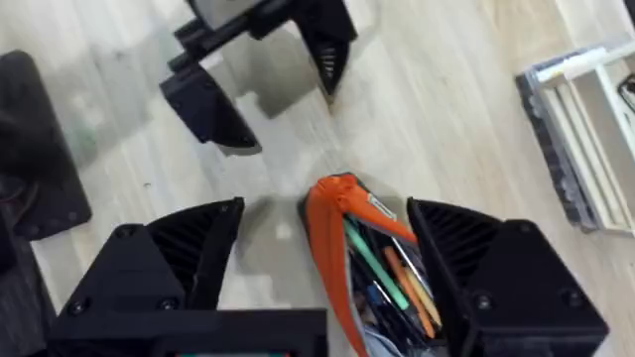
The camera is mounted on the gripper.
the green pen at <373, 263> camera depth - 15.0 inches
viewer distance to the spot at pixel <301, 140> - 16.7 inches
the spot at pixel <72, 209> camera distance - 15.5 inches
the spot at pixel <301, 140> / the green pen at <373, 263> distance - 6.3 inches
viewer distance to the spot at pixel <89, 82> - 16.1 inches
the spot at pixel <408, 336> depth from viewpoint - 15.3 inches
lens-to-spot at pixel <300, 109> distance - 16.7 inches
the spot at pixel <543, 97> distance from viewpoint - 15.8 inches
